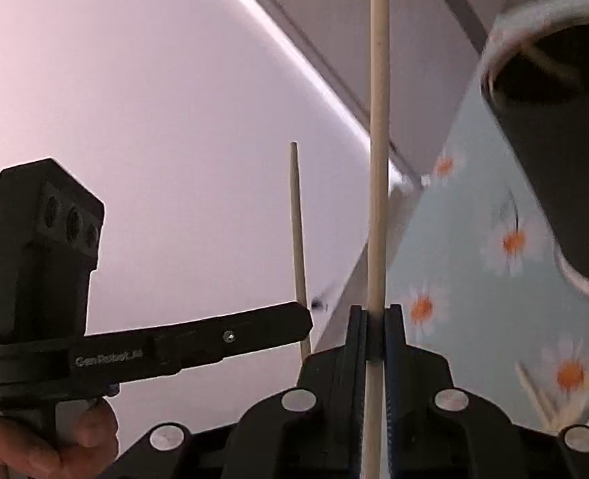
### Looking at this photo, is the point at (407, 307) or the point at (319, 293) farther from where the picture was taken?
The point at (319, 293)

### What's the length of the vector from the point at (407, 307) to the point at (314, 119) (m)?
1.45 m

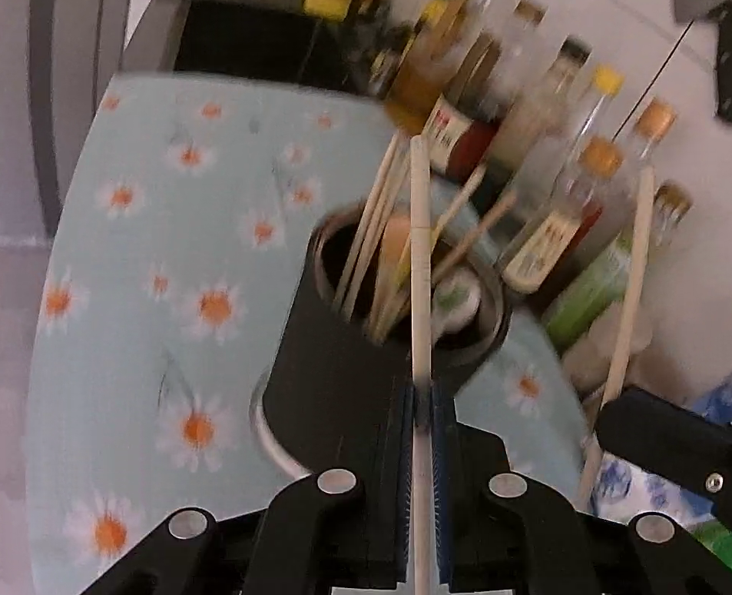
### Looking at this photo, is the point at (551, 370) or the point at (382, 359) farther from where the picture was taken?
The point at (551, 370)

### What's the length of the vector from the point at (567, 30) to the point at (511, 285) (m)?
0.34 m

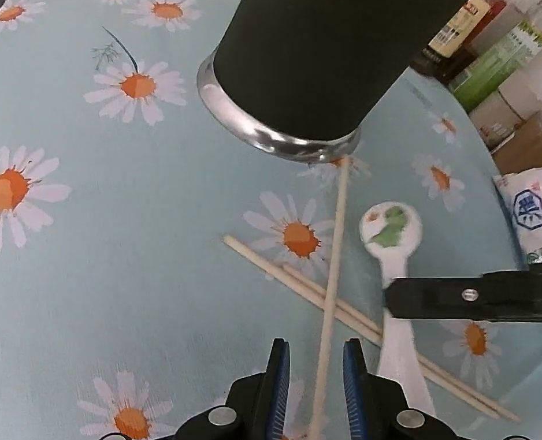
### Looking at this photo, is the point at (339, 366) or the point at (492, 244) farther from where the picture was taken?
The point at (492, 244)

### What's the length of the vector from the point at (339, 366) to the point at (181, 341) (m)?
0.07 m

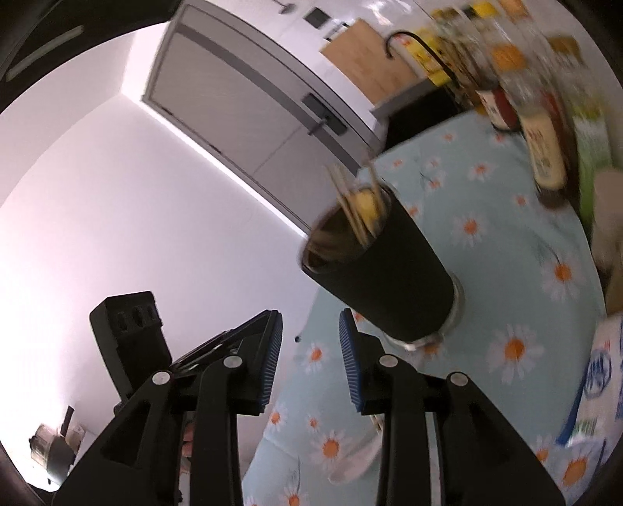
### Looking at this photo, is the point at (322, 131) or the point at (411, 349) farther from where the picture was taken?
The point at (322, 131)

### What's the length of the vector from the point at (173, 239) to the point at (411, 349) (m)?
1.40 m

